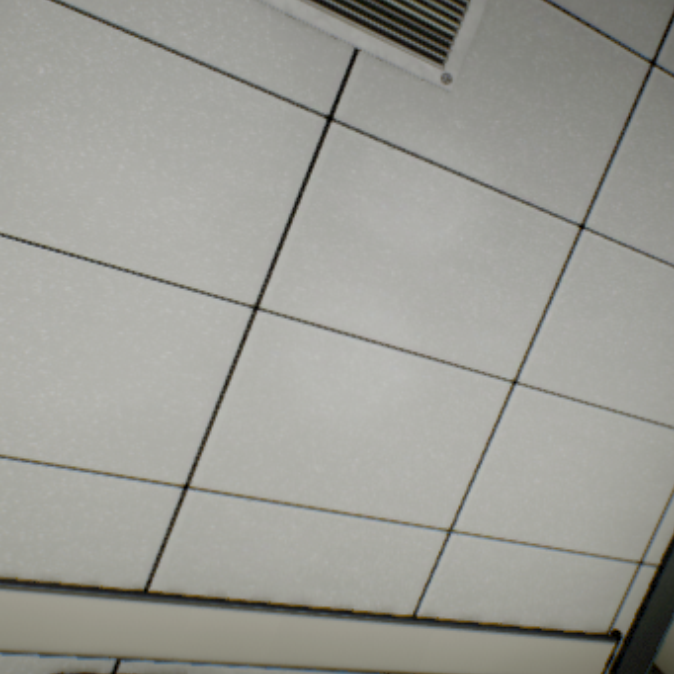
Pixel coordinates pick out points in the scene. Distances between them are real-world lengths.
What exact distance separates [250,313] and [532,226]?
2.64 feet

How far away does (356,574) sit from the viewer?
1.95 metres

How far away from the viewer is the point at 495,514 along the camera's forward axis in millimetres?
2048

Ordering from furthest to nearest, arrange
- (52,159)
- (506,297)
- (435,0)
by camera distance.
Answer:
(506,297), (435,0), (52,159)

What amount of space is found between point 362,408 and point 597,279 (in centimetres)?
79

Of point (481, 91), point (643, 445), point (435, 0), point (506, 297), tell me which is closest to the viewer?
point (435, 0)

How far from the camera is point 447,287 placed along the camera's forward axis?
1.70m

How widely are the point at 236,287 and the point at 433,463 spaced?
2.62 feet

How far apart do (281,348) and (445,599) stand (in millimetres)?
1022

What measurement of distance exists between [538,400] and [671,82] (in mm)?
991

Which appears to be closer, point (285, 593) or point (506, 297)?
point (506, 297)

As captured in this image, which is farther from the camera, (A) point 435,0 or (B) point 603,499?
(B) point 603,499

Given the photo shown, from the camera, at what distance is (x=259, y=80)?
134cm

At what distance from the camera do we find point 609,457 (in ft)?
6.97

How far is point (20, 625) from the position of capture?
5.28 ft

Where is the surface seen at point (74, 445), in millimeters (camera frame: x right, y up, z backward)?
(-607, -237, -1530)

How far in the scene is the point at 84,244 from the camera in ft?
4.46

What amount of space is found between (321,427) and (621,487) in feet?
3.63

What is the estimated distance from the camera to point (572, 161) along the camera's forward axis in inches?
65.9

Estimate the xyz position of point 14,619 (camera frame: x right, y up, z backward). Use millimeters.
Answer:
(-742, -630, -1598)

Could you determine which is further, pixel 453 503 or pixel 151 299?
pixel 453 503

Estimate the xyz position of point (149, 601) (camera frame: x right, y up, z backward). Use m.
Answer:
(-0.46, -0.63, -1.70)

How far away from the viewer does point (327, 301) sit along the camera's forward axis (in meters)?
1.60
